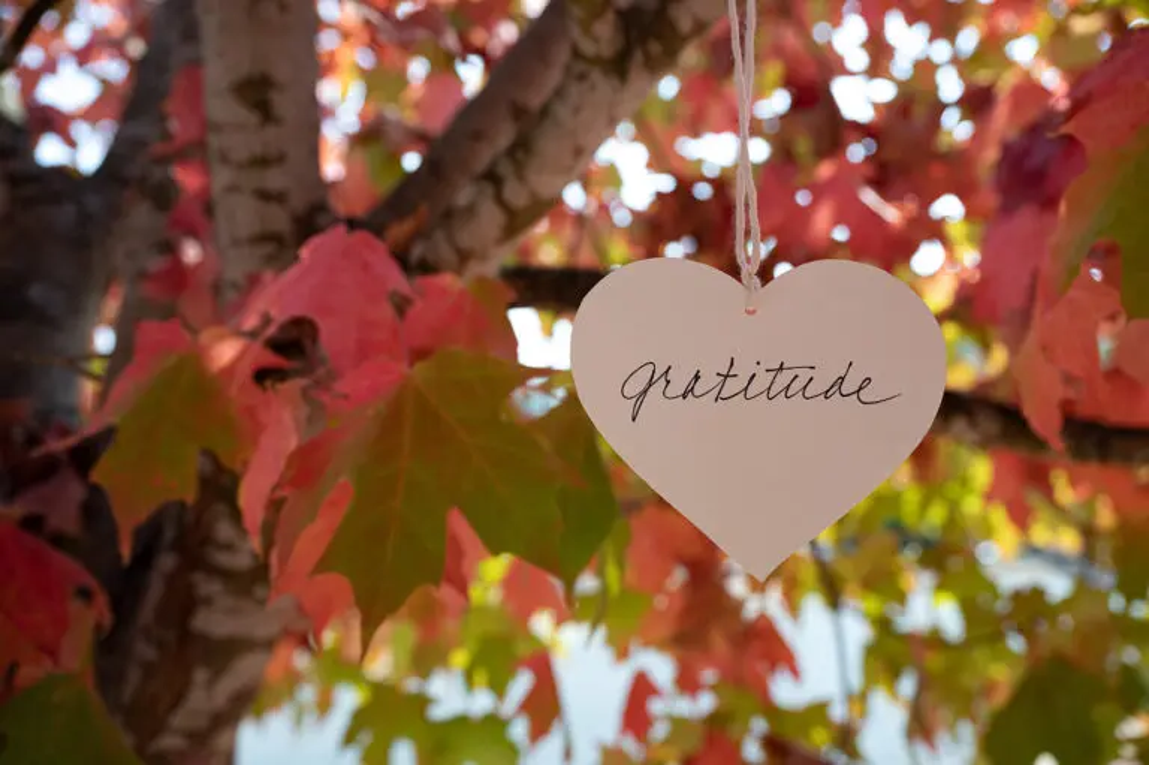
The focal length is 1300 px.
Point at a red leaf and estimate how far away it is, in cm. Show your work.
Pixel: (1064, 354)
Endpoints: (1034, 430), (1094, 279)
Span in the image = sqrt((1094 - 1034)^2 + (430 - 279)^2) = 162 px
True span ≈ 4.8 cm
Depth = focal length * true span / span in the image = 1300 * 4.8 / 162 = 38.5 cm
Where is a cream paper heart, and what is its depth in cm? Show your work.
Pixel: (759, 392)
Endpoints: (573, 372), (935, 407)
Span in the image = sqrt((935 - 573)^2 + (407 - 372)^2) = 364 px
True span ≈ 8.9 cm
Depth = focal length * true span / span in the image = 1300 * 8.9 / 364 = 31.8 cm
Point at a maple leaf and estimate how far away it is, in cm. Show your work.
Pixel: (428, 491)
Endpoints: (356, 602), (524, 372)
Span in the image = sqrt((524 - 356)^2 + (602 - 372)^2) = 285 px
True span ≈ 7.8 cm
Depth = focal length * true span / span in the image = 1300 * 7.8 / 285 = 35.6 cm
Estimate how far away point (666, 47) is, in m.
0.435
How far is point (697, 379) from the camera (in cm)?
31.7
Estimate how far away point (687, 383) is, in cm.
31.7
